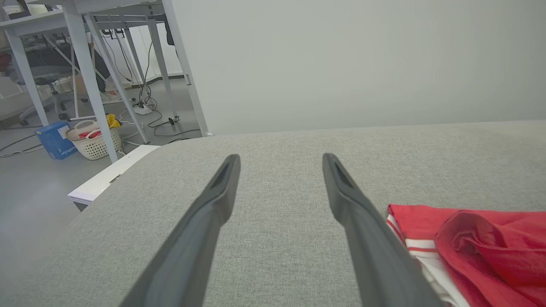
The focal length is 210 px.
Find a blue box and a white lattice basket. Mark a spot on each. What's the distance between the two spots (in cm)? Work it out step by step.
Blue box: pixel (55, 138), depth ~ 127.0 cm
White lattice basket: pixel (91, 143), depth ~ 118.7 cm
Offset across the image ~ 33.3 cm
Depth offset = 127.0 - 118.7 = 8.3 cm
Distance = sqrt(offset across the image**2 + depth offset**2) = sqrt(33.3**2 + 8.3**2) = 34.3 cm
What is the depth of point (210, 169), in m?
0.360
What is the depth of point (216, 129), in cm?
76.7
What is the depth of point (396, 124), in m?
0.647
